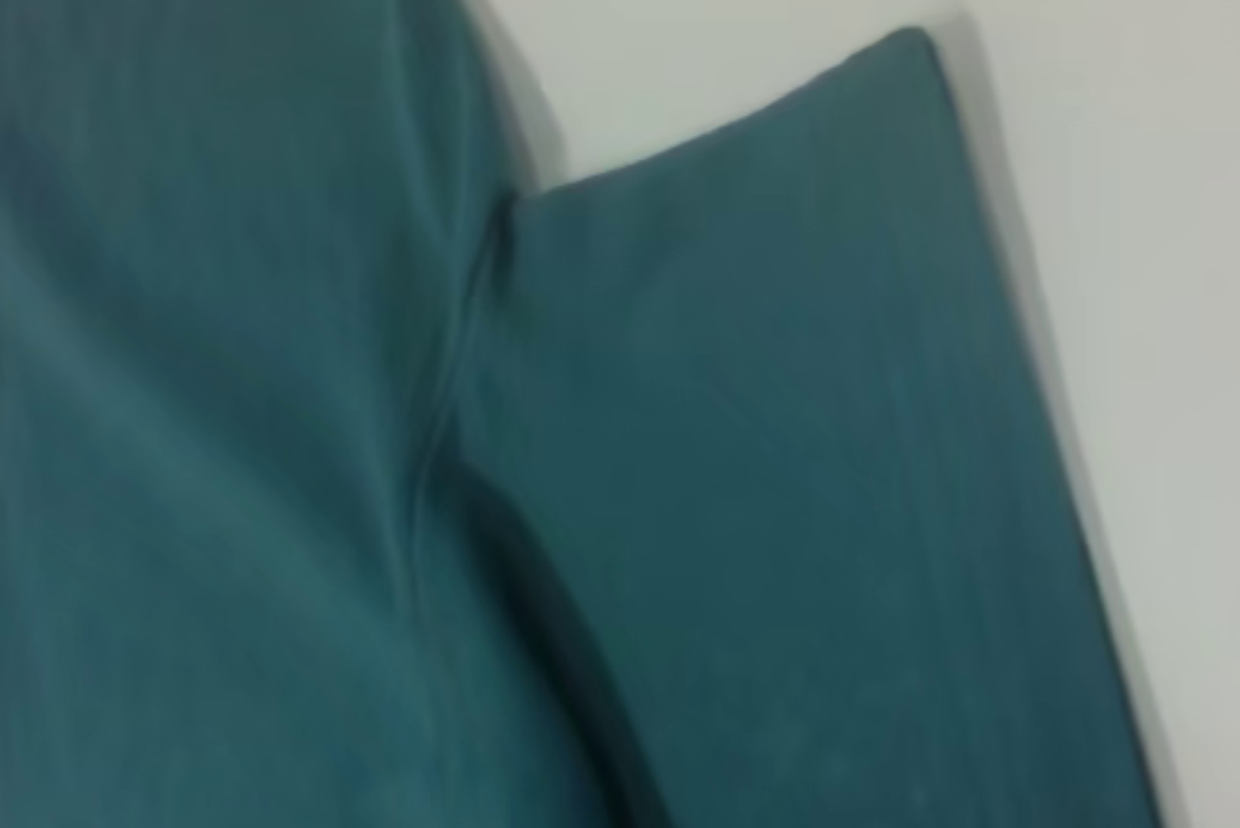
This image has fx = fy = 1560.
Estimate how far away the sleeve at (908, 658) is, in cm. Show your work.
Real span: about 7.6 cm
Opposite edges: (607, 750), (1098, 602)
Span in pixels = sqrt((1098 - 607)^2 + (750 - 602)^2) = 513 px
Depth = focal length * real span / span in pixels = 1560 * 7.6 / 513 = 23.1 cm
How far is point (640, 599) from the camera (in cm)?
24.4
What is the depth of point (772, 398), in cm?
23.7
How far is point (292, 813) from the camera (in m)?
0.283
